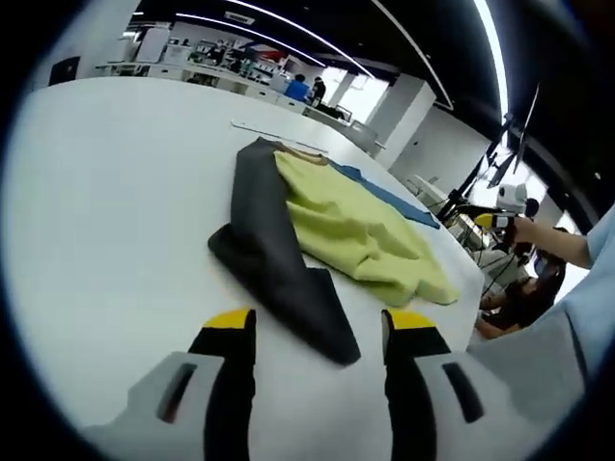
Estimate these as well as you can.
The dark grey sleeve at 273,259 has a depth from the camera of 14 cm.
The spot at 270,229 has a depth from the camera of 17 cm.
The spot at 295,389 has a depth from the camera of 10 cm.
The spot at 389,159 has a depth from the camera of 422 cm.
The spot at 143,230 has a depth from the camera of 12 cm.
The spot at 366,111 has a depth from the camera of 472 cm.
